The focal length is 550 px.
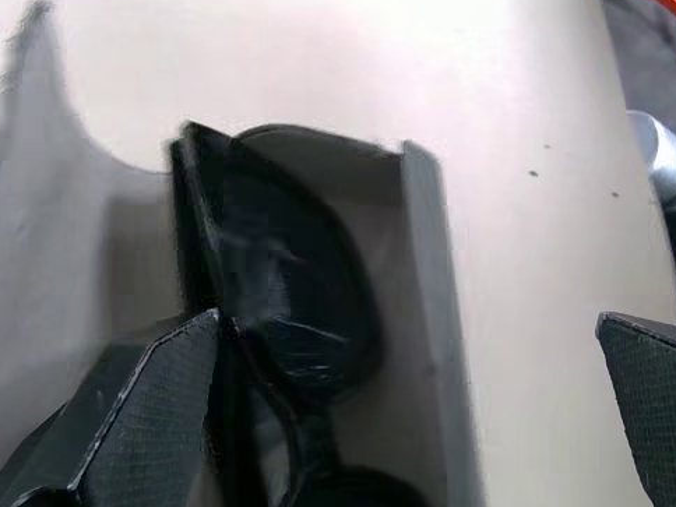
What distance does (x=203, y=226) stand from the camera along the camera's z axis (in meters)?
0.107

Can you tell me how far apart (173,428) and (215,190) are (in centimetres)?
5.2

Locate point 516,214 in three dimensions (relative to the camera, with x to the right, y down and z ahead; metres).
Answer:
(0.059, -0.013, 0.177)

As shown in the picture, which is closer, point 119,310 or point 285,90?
point 119,310

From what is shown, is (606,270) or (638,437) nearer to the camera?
(638,437)

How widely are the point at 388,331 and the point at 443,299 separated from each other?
1.5cm

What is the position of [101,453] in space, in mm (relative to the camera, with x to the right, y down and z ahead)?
(-26, 22, 61)

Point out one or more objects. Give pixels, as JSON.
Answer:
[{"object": "glasses", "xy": [295, 288]}]

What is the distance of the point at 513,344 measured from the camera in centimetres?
15.1

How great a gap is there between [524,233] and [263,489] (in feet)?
0.380

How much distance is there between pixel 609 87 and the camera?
0.769 feet

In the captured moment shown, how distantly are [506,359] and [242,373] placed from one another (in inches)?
3.17

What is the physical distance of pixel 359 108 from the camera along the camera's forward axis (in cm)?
17.1

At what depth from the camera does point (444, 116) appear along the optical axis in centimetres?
18.5

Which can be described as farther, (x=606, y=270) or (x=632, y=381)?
(x=606, y=270)

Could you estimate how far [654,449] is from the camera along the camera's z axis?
0.260ft

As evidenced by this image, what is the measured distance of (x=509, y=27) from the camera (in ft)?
0.735

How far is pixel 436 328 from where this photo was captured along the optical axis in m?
0.123
